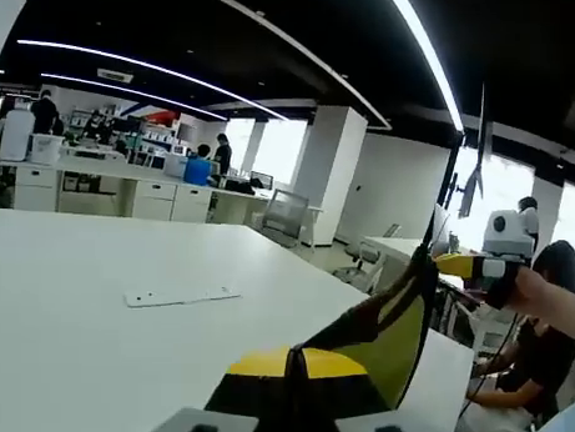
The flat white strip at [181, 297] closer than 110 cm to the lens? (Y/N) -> Y
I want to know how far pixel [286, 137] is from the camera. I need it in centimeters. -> About 588.4 cm.
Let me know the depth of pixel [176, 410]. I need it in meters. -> Roughly 0.247 m.
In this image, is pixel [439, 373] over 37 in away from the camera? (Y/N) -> N
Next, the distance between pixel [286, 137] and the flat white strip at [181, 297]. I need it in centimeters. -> Approximately 571.3 cm.
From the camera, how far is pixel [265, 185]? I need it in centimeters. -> It's about 485.3 cm away.
